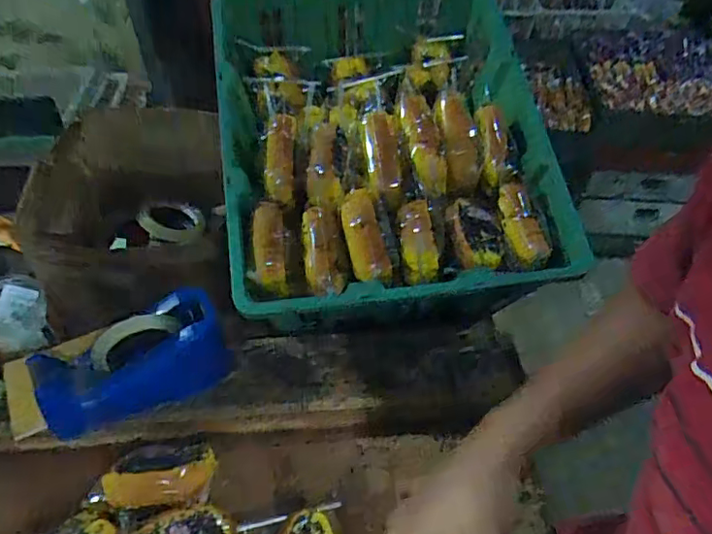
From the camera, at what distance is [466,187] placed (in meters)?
0.704

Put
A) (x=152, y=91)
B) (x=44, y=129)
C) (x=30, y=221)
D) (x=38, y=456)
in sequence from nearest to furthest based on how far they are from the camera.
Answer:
(x=38, y=456) < (x=30, y=221) < (x=44, y=129) < (x=152, y=91)

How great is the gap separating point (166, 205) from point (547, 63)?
1748mm

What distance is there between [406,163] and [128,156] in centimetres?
44.4

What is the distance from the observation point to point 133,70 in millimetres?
2054

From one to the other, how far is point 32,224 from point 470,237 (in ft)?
1.854

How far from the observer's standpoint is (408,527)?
1.452 feet

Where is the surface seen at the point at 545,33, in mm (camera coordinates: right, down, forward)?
(720, -886, 2137)

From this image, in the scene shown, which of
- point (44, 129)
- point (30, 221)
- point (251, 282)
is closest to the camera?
point (251, 282)

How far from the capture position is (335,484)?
0.629m

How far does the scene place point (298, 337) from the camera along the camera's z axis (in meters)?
0.705

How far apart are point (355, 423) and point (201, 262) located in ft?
0.895

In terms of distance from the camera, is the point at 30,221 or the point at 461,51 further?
the point at 461,51

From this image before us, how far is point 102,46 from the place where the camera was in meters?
1.881

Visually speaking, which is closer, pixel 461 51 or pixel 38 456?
pixel 38 456

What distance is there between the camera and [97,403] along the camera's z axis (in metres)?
0.590

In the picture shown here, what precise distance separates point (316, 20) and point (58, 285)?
20.12 inches

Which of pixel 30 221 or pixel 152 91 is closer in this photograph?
pixel 30 221

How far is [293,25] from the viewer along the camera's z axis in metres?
0.800

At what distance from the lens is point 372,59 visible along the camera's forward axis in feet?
2.828

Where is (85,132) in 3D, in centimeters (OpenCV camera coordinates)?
(-38.7, -19.2, 80.5)

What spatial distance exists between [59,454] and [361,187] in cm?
46.7

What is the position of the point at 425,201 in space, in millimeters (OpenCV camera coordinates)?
(83, -78, 670)
